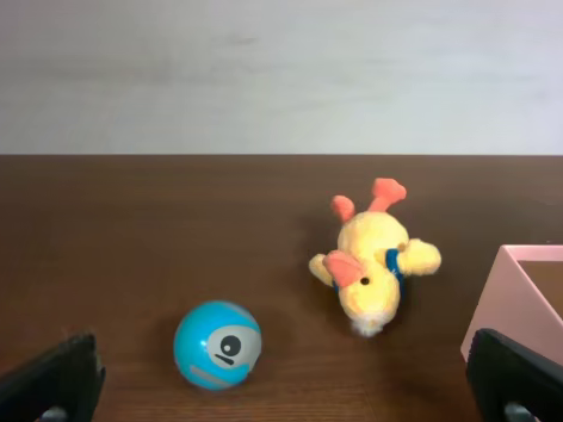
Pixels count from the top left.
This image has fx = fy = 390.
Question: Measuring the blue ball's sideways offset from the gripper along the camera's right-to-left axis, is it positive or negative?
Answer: positive

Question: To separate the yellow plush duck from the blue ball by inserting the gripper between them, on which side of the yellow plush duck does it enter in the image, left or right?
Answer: left

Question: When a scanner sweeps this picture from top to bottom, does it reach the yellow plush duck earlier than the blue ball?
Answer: yes

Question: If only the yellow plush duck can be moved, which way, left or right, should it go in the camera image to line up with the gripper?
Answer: left

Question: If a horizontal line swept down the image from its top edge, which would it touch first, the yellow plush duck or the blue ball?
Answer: the yellow plush duck

